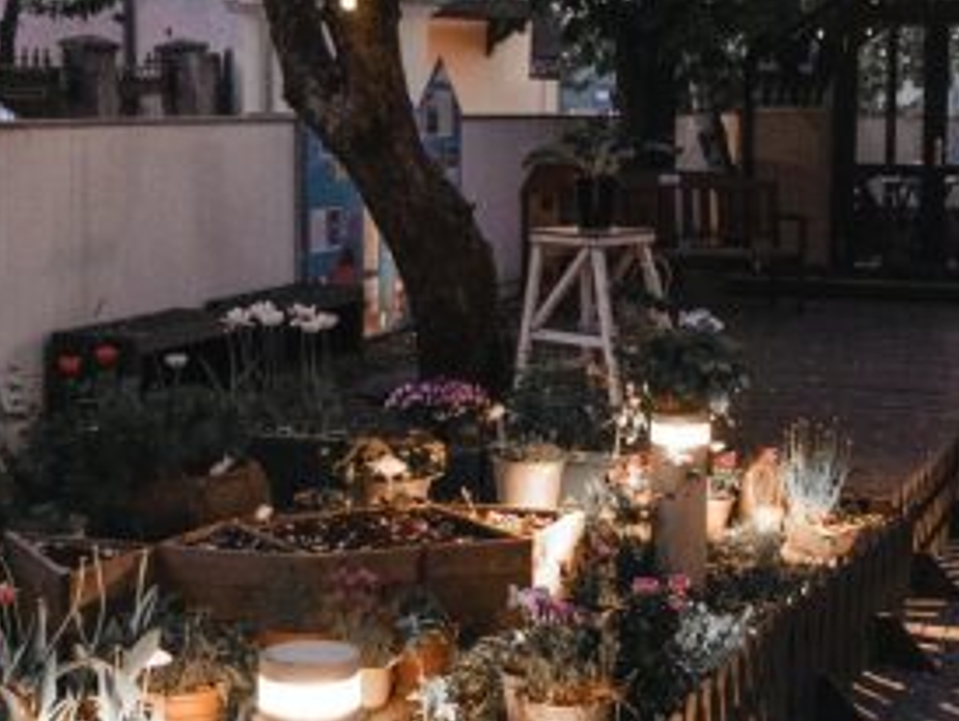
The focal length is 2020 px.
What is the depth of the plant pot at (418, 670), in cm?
607.0
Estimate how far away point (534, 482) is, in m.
8.242
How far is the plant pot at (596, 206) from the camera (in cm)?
1207.8
